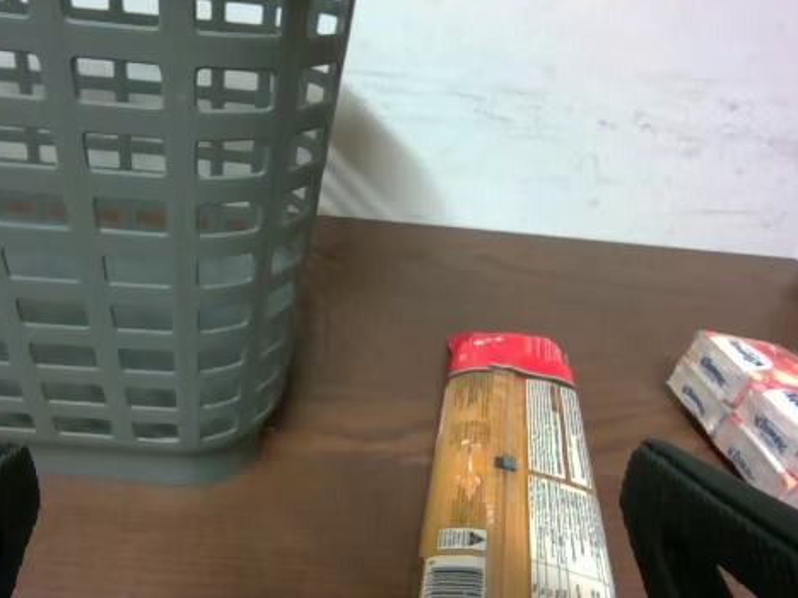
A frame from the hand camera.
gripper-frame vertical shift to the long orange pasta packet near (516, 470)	12.9 centimetres down
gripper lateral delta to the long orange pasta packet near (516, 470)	9.3 centimetres right
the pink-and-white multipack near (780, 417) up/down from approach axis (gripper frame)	12.1 centimetres down
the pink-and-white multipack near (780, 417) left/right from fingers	24.8 centimetres right
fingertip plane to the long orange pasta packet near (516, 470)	14.5 centimetres
